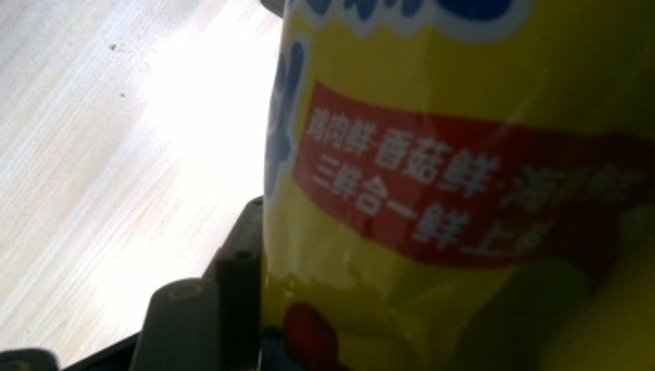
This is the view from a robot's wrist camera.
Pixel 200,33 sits 21.7 centimeters from the camera.
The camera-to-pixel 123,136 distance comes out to 21.6 centimeters.
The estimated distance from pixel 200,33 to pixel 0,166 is 11.2 centimeters.
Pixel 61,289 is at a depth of 24.2 centimeters.
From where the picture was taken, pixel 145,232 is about 27.2 centimeters away.
